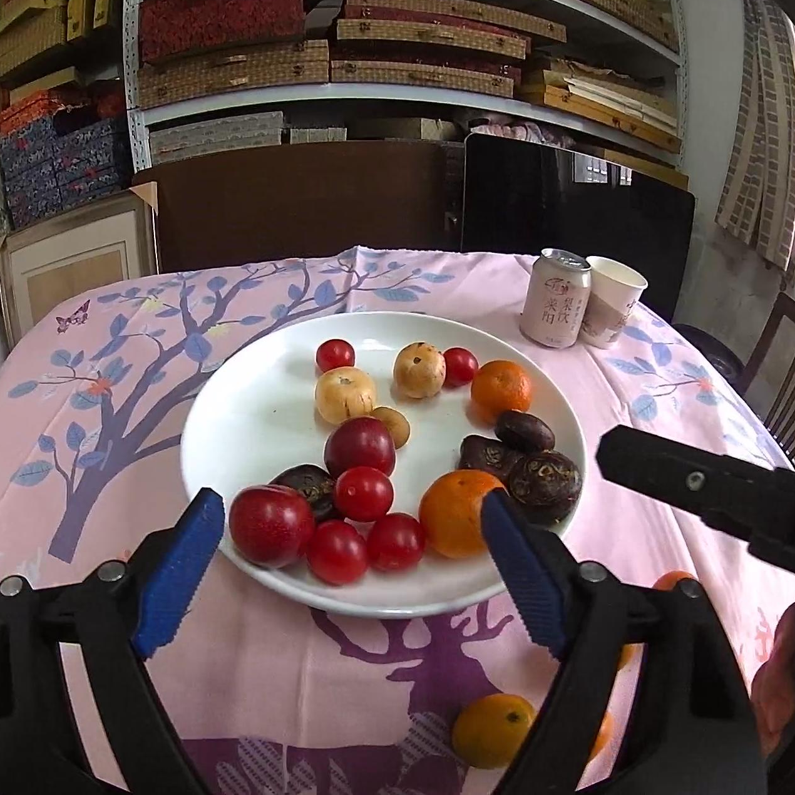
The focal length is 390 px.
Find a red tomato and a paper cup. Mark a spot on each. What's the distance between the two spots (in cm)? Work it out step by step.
Red tomato: pixel (337, 550), depth ~ 16.4 cm
Paper cup: pixel (615, 285), depth ~ 30.1 cm
Offset in the image plane ~ 31.8 cm
Depth offset = 30.1 - 16.4 = 13.7 cm
Distance = sqrt(offset in the image plane**2 + depth offset**2) = sqrt(31.8**2 + 13.7**2) = 34.6 cm
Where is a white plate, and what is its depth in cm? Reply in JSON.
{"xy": [257, 420], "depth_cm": 26.8}
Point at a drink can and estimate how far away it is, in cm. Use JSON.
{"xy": [560, 276], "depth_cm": 31.0}
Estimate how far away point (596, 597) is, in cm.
5.9
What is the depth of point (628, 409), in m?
0.279
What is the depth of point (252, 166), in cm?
89.2
